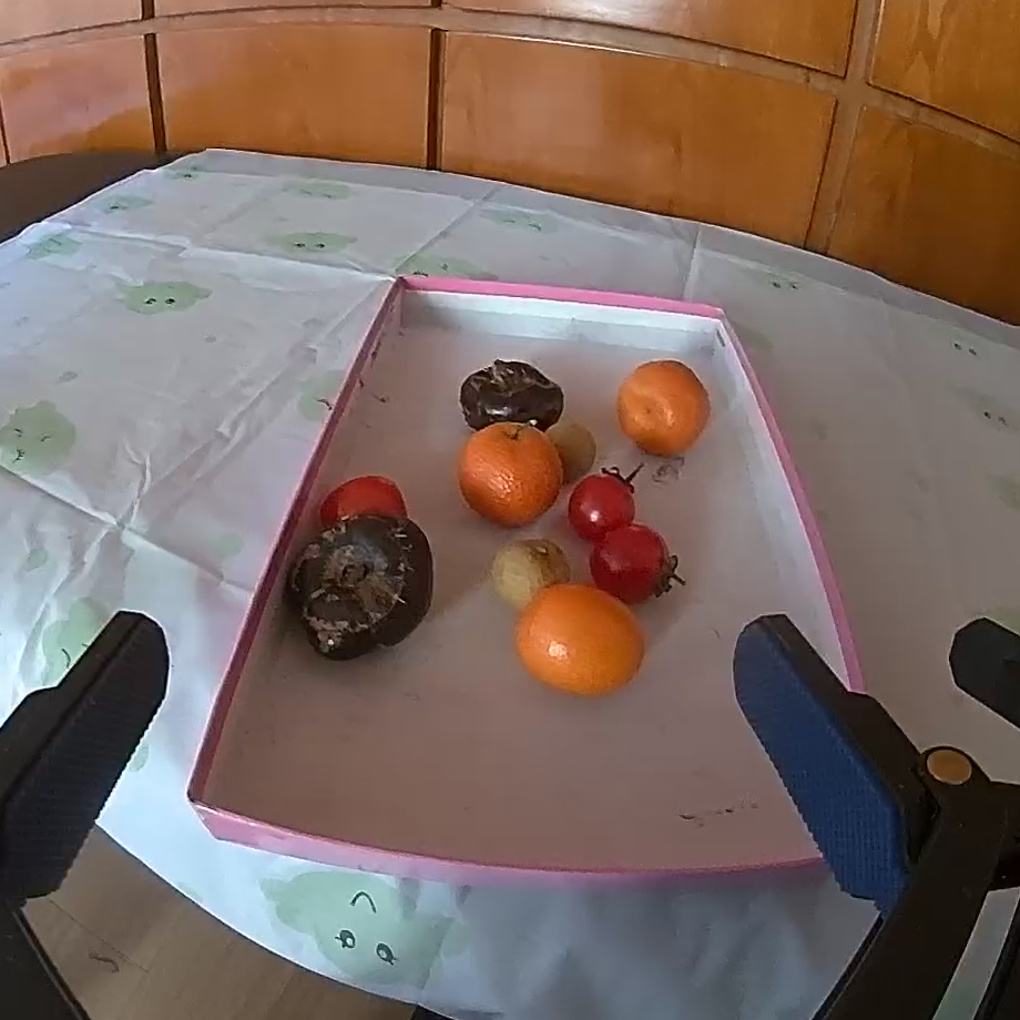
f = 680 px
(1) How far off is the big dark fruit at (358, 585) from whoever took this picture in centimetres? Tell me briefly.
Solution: Approximately 20.5 cm.
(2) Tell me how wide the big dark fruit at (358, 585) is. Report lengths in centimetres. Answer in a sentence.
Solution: It measures about 4.6 cm.
